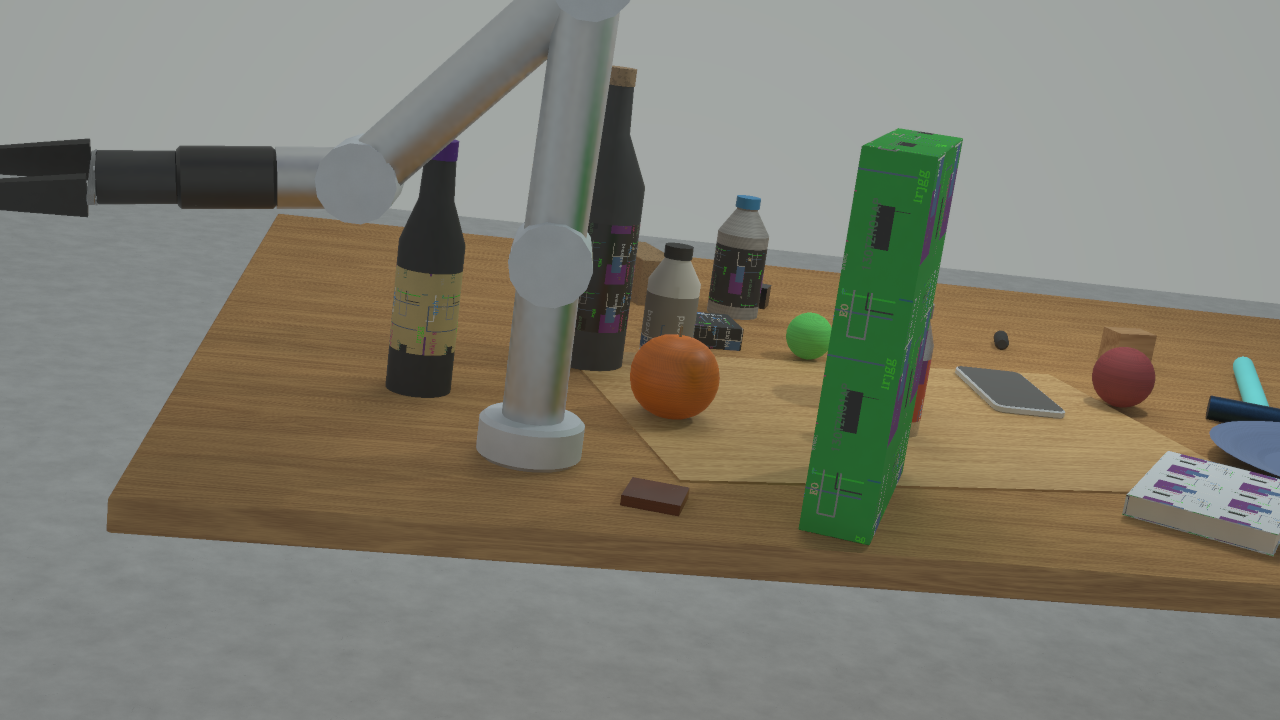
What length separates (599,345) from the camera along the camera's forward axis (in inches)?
60.95

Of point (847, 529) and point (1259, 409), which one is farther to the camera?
point (1259, 409)

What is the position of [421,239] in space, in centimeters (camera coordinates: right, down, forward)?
(-19.3, -10.7, 135.9)

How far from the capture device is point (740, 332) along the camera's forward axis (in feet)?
5.652

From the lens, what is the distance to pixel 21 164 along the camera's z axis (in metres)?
1.238

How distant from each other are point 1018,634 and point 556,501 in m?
1.675

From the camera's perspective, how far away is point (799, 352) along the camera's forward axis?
5.597 ft

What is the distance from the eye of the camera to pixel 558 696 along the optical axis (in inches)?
86.74

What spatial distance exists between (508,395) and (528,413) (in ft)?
0.077

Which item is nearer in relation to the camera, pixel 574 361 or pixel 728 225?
pixel 574 361

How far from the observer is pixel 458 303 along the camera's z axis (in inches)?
54.94

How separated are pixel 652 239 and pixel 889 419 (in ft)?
16.104

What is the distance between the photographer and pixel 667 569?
113.4cm

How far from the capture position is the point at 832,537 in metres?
1.177

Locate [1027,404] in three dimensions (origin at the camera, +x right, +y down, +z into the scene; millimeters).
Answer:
(408, 47, 1620)

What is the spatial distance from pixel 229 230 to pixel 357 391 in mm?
3919

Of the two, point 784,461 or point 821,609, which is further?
point 821,609
